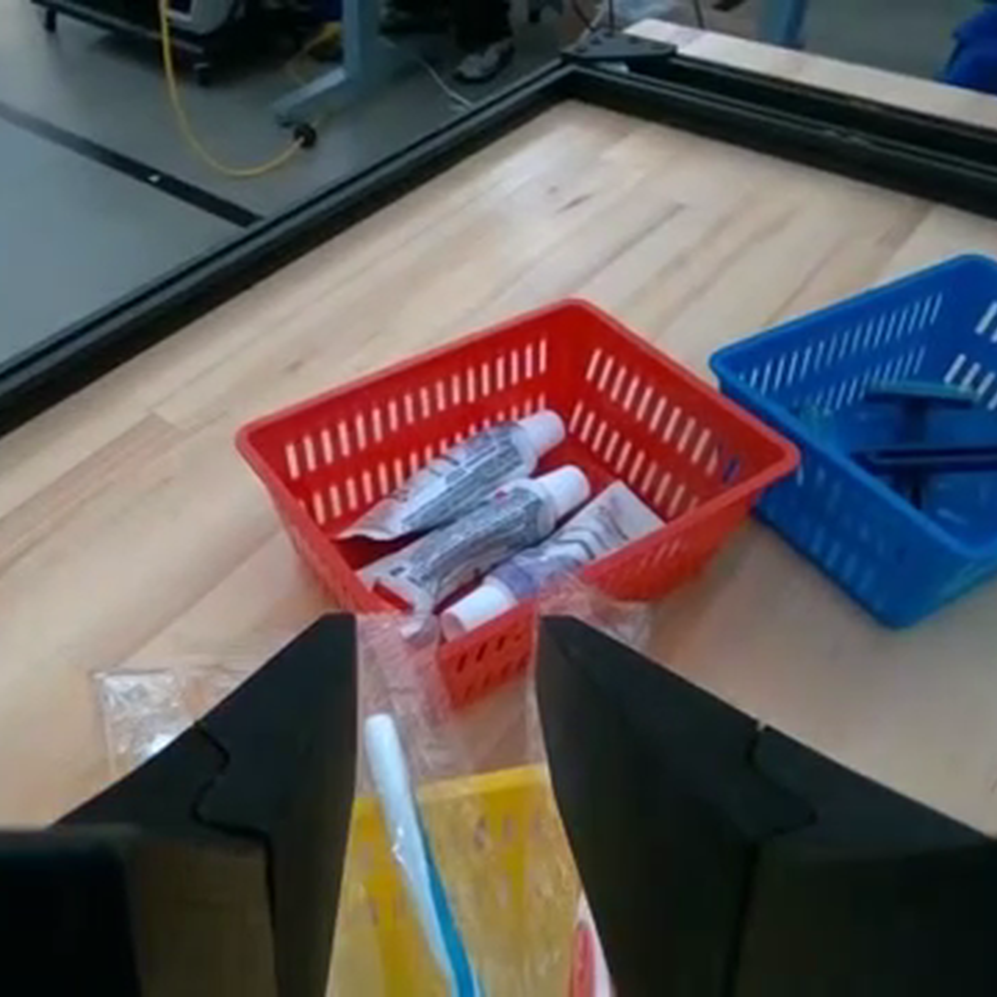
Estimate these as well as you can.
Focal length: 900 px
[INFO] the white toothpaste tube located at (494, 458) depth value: 33.1 cm
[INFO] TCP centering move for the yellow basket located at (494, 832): Right 1.7 cm, down 8.2 cm
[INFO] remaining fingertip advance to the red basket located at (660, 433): 21.8 cm
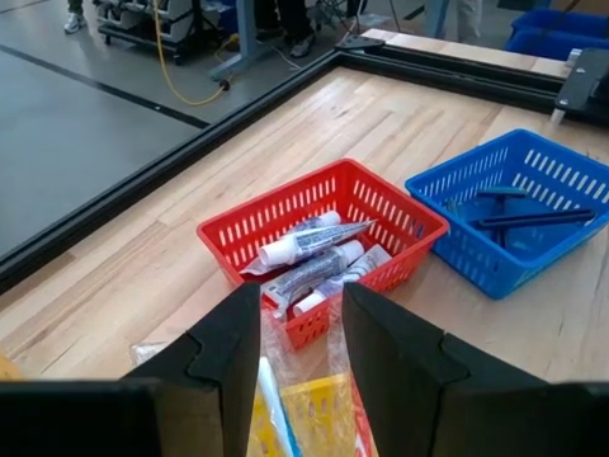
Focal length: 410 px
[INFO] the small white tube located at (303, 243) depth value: 32.6 cm
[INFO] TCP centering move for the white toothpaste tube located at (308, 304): Right 1.9 cm, down 8.8 cm
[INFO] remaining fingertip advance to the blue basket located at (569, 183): 24.7 cm
